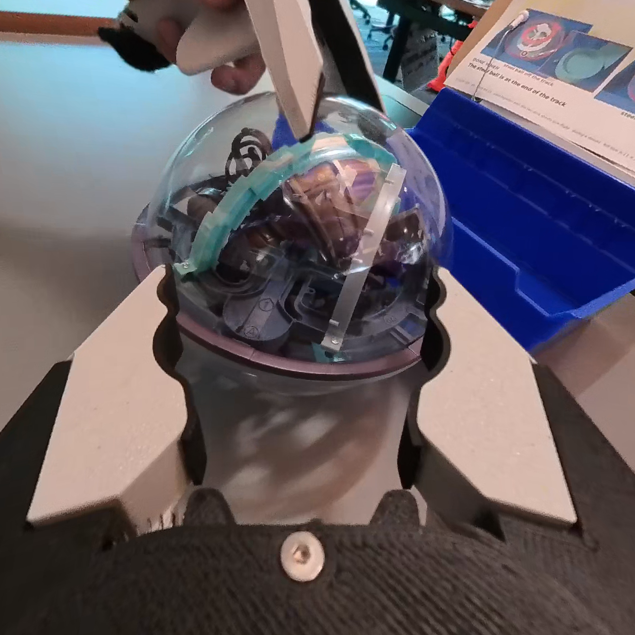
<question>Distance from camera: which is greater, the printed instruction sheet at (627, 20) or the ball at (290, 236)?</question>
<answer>printed instruction sheet</answer>
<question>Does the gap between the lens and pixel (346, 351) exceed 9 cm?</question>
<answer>Yes.</answer>
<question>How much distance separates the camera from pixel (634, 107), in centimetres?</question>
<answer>32.4</answer>
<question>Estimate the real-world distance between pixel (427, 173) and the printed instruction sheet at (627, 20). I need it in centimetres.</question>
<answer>35.4</answer>
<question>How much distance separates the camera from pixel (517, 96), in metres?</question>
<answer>0.371</answer>
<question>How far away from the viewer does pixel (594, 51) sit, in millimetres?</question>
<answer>343</answer>
